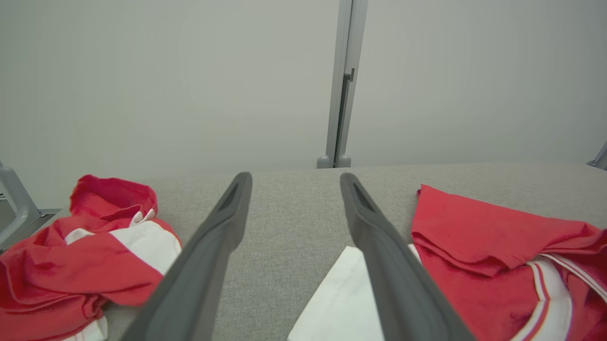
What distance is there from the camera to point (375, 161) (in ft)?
2.535

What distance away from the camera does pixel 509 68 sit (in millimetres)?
658

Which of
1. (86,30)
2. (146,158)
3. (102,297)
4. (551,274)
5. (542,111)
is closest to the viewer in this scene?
(102,297)

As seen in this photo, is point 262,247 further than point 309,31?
No

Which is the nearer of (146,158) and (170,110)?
(170,110)

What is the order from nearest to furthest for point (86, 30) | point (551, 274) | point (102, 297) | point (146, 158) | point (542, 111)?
point (102, 297) < point (551, 274) < point (86, 30) < point (146, 158) < point (542, 111)

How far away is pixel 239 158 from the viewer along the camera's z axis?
71.2cm

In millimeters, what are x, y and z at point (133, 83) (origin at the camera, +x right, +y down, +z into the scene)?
(-433, -208, 576)

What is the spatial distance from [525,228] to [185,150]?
29.25 inches

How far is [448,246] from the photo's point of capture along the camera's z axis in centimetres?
23.6

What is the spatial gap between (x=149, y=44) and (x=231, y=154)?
0.339m

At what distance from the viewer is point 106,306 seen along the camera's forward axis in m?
0.193

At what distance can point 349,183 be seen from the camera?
3.91 inches

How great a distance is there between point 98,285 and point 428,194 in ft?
1.181

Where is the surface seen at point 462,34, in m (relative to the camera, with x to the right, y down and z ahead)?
(0.421, -0.348, 0.601)

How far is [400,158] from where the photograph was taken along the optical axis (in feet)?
2.544

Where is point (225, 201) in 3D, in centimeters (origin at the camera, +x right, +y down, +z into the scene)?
(-2.9, 1.4, 8.6)

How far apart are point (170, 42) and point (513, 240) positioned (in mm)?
721

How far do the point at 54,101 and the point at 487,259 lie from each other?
939 mm

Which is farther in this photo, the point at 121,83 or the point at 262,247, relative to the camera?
the point at 121,83

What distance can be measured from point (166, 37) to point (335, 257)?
2.003 feet

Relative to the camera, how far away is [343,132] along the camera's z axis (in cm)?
71.1

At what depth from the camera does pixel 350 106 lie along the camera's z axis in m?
0.671
